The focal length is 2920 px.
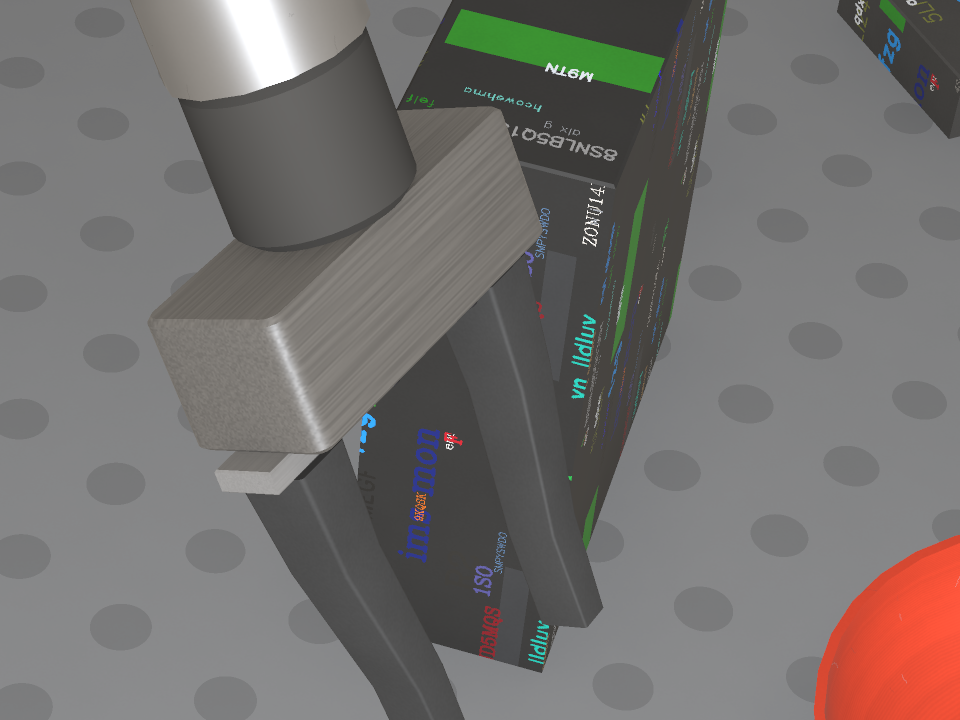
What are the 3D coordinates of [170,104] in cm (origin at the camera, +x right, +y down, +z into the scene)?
(-11.1, -9.2, 104.8)

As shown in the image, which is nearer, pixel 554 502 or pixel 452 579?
pixel 554 502

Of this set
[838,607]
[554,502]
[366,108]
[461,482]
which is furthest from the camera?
[838,607]

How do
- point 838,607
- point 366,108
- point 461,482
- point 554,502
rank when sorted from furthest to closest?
point 838,607 → point 461,482 → point 554,502 → point 366,108

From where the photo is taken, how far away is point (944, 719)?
2.820 ft

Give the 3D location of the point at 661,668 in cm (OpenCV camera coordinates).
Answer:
(5.4, 9.3, 87.5)

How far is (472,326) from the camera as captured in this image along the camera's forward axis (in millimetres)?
705

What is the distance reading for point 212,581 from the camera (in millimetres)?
885

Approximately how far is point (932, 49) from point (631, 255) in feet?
0.957

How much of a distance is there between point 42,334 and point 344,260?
341mm

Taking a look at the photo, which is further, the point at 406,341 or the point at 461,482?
the point at 461,482

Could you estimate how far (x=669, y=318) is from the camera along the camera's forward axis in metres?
0.983

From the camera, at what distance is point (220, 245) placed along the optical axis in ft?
3.266

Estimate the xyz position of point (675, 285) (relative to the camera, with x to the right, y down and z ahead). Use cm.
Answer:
(6.5, -2.5, 97.3)

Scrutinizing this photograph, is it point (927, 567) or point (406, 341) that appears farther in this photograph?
point (927, 567)

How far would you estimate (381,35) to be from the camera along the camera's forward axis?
3.570ft

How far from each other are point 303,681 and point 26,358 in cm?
16.1

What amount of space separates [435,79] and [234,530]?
0.647ft

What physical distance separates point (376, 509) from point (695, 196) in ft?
0.798

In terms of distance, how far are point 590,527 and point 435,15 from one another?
275mm

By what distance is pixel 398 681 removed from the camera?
0.680 meters

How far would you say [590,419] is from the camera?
82.0cm

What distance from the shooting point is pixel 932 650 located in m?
0.865
